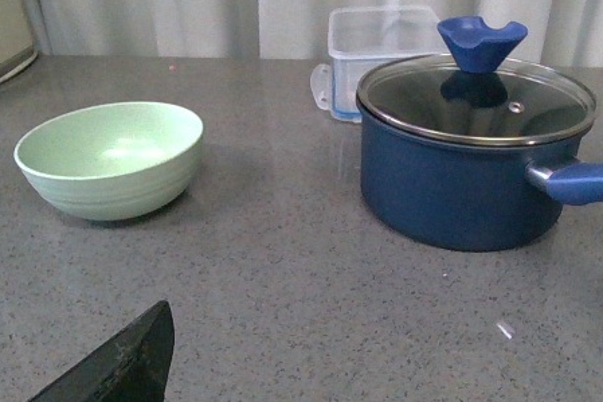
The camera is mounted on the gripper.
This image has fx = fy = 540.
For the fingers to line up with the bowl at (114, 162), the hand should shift 0.206 metres left.
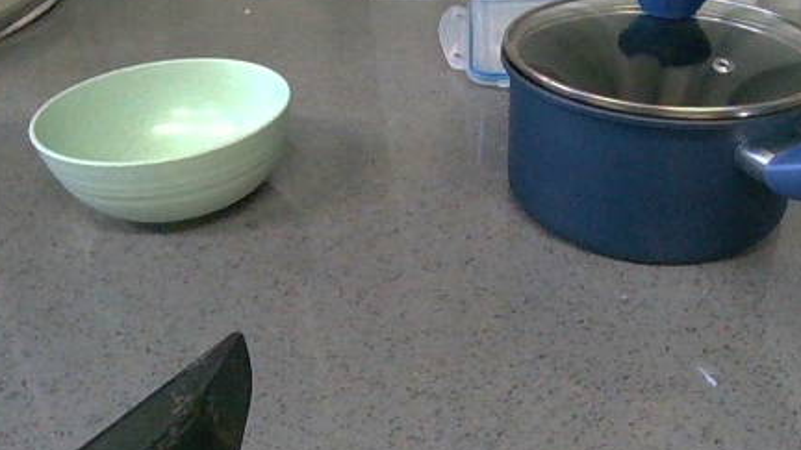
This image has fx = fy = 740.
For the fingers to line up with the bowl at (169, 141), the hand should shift 0.206 metres left.
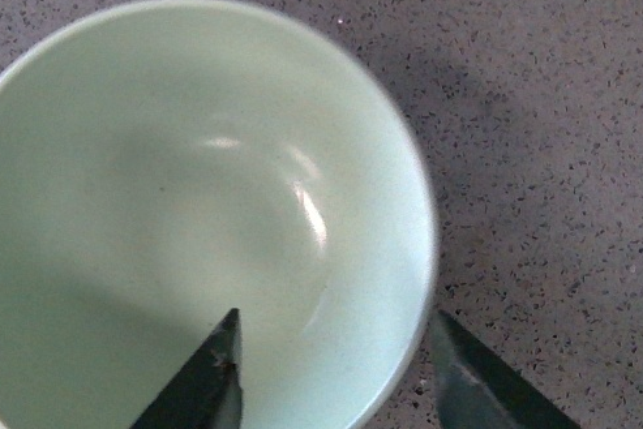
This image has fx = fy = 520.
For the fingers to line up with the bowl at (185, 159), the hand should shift 0.046 metres left.
